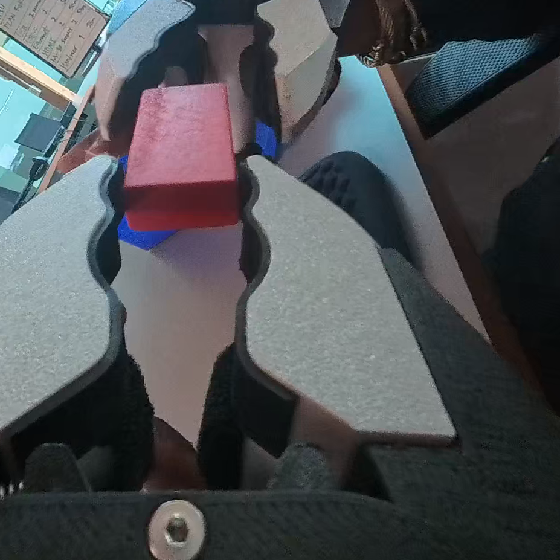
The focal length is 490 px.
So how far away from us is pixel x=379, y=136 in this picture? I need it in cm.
37
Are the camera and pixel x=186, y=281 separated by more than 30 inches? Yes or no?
no
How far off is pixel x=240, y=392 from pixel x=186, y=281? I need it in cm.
45
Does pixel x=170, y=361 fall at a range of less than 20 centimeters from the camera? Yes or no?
no
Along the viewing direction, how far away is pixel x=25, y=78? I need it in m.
4.19
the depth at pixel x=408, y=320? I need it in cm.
9
